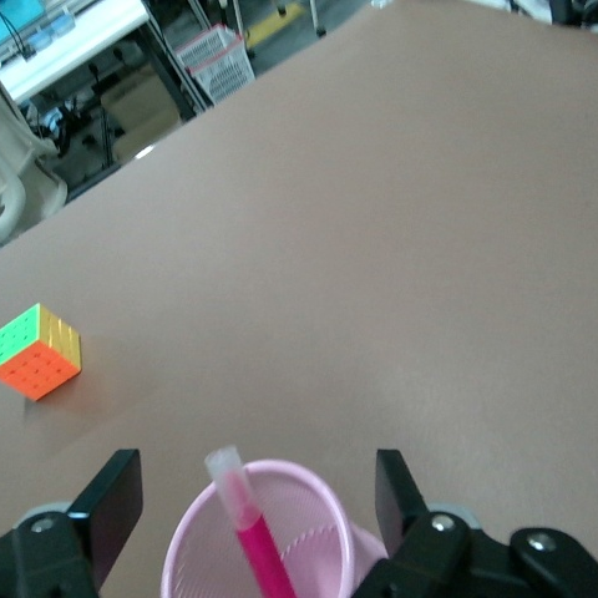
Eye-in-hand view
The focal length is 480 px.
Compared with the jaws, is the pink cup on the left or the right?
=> right
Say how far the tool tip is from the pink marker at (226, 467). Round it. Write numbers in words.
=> six centimetres
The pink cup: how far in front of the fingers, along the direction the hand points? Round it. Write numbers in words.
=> eleven centimetres
